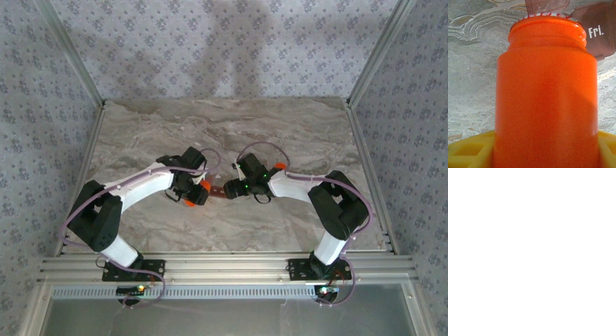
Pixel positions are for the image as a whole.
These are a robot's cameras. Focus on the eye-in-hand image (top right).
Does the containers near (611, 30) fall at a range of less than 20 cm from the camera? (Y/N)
Y.

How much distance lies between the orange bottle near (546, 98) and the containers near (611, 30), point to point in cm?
8.2 cm

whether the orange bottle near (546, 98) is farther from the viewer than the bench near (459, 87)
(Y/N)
N.

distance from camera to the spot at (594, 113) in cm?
About 6.1 cm.

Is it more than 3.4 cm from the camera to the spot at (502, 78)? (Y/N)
Y.

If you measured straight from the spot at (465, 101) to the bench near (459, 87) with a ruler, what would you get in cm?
My estimate is 1.3 cm.

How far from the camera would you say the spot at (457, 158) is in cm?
It's roughly 5.8 cm from the lens.

